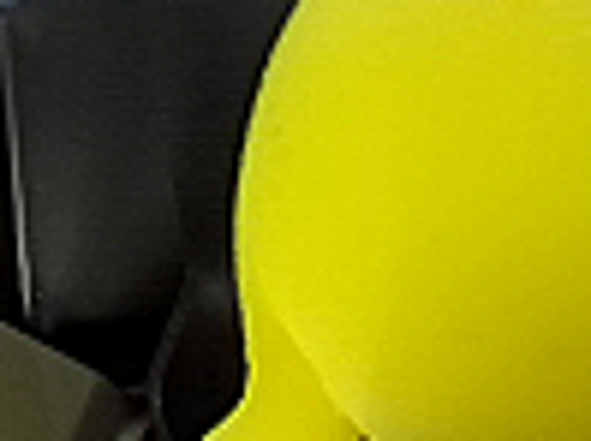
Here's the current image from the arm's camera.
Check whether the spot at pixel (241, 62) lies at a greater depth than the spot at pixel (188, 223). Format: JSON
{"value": false}

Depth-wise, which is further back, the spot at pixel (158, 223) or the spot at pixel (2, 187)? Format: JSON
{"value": "spot at pixel (2, 187)"}

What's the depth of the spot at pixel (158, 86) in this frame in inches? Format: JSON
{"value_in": 11.6}

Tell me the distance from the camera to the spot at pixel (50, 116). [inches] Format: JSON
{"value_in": 15.0}

